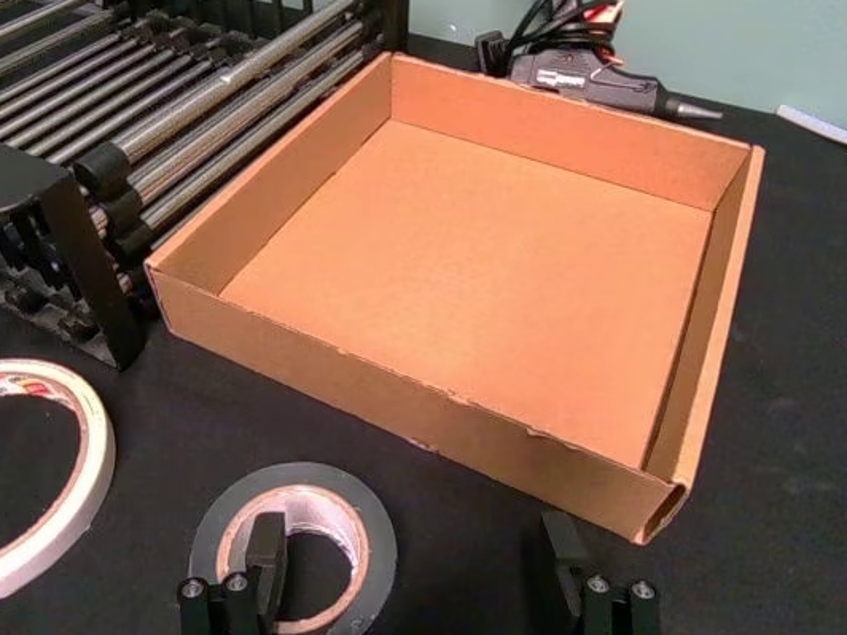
The brown box at pixel (x=491, y=266) is approximately 0.202 m in width.
